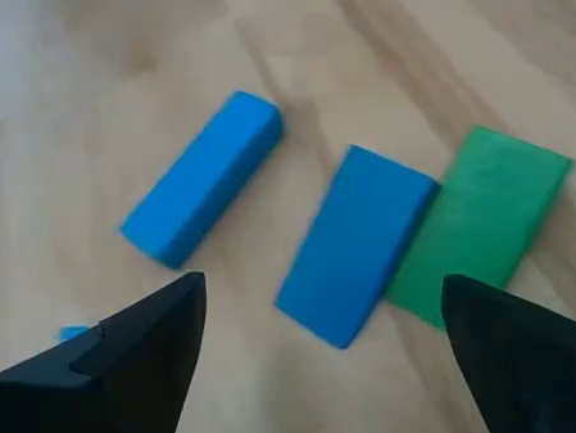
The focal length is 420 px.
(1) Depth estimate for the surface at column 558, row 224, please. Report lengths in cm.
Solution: About 13.1 centimeters
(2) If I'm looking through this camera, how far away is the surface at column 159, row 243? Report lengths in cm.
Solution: About 15.1 centimeters
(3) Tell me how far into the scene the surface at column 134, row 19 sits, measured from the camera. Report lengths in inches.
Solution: About 9.6 inches
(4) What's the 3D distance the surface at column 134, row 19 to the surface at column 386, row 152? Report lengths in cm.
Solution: About 17.9 centimeters
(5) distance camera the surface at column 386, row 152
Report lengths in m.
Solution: About 0.160 meters
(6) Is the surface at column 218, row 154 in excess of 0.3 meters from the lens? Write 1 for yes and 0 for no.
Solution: 0
